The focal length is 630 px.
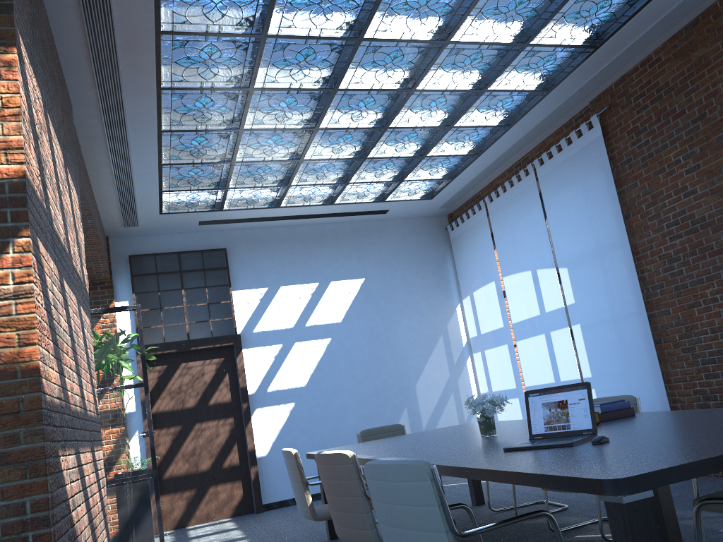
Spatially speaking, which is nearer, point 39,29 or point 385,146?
point 39,29

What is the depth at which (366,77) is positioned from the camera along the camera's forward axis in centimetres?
561

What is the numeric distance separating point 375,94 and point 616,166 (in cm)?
268

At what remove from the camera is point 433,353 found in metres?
9.69

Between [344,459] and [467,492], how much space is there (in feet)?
13.2

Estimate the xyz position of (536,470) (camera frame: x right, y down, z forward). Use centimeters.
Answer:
(66, 66, 237)

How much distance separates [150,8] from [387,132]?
309cm

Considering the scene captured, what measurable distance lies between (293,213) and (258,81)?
3606mm

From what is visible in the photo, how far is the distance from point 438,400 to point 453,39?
18.8 feet

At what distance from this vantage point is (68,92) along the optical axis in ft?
16.5

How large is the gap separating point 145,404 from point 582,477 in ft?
15.5

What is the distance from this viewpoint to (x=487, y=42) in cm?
535

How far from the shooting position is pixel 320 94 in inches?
227

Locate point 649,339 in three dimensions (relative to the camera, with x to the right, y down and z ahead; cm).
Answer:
(288, 44, 627)

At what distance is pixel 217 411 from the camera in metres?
8.62

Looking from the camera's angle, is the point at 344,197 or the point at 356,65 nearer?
the point at 356,65

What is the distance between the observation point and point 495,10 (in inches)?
194

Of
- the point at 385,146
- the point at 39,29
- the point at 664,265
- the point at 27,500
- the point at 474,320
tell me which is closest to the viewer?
the point at 27,500

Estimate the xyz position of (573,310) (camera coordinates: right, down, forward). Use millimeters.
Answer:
(2490, 175, 7341)

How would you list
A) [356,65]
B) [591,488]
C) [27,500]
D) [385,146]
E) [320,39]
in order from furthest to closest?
[385,146], [356,65], [320,39], [27,500], [591,488]

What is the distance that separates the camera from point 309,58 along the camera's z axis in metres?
5.15

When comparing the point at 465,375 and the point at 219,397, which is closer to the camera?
the point at 219,397

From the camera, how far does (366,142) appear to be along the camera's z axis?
698 centimetres
